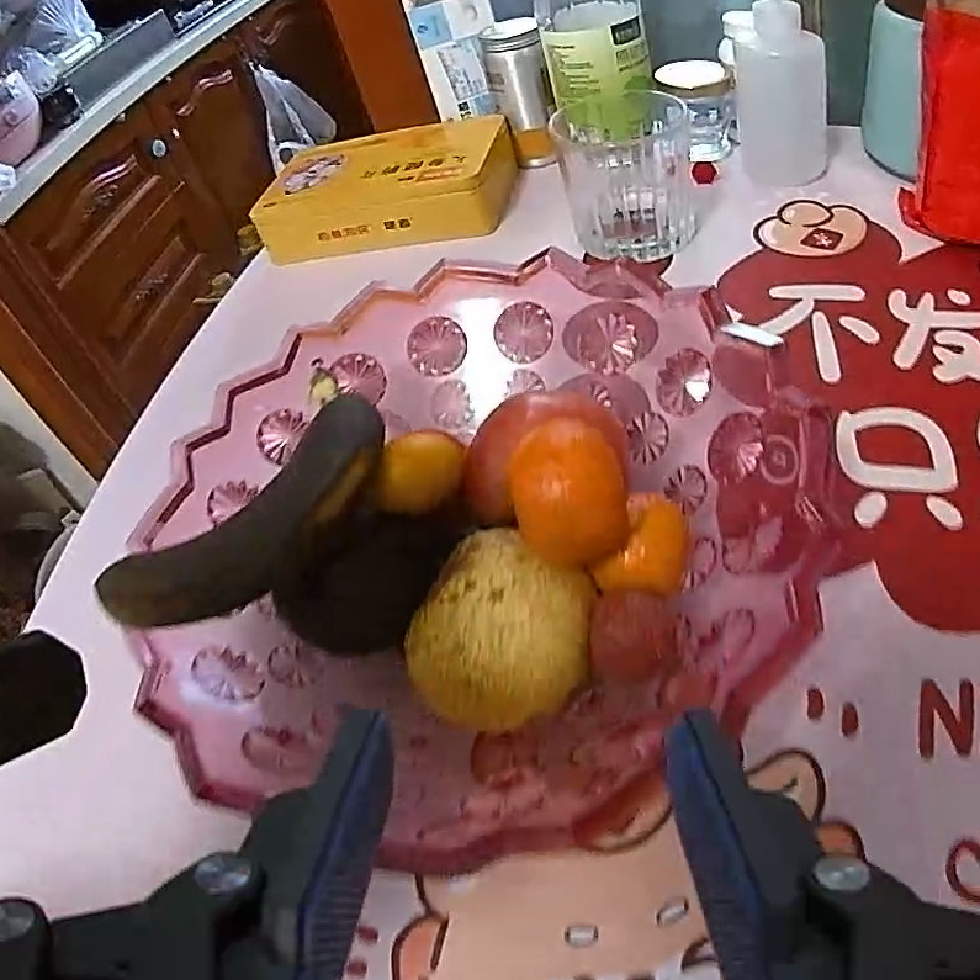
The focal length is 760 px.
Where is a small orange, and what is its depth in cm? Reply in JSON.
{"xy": [563, 476], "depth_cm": 23.7}
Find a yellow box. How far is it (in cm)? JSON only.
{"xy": [440, 180], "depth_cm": 45.6}
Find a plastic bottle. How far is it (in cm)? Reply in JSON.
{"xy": [783, 69], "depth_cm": 39.5}
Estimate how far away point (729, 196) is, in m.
0.463
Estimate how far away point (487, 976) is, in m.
0.230
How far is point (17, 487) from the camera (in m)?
1.204
